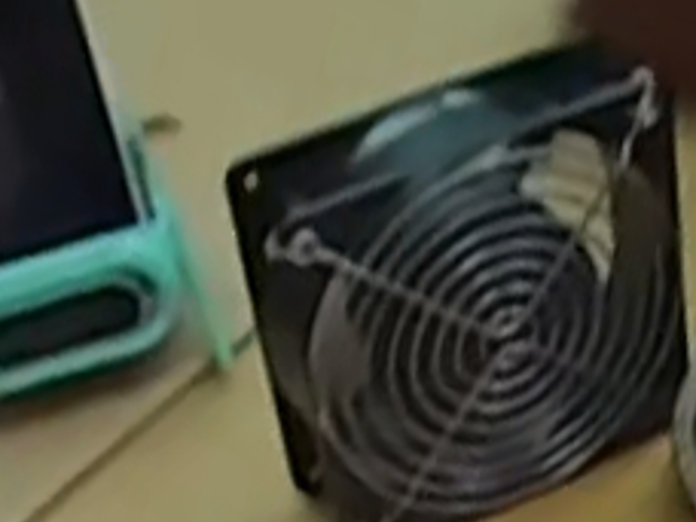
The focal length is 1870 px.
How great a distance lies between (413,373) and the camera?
51.7 cm

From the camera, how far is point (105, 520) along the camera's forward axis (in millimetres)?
550

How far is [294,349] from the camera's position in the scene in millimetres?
512

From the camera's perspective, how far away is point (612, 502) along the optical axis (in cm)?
54.1

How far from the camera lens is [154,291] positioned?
0.591 meters

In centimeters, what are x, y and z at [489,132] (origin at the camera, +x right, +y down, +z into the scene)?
(4.0, -3.6, 51.9)

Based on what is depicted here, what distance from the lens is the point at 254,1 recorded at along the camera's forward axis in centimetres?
118.1

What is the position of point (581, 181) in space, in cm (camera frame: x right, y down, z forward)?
(6.4, -2.2, 50.7)

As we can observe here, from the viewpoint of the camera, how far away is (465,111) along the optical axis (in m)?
0.518

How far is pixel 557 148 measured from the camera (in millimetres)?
499

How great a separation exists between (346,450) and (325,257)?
0.229ft

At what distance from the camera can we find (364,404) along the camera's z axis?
0.516 m

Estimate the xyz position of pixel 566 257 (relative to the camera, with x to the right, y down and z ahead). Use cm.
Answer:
(6.0, -0.1, 51.4)
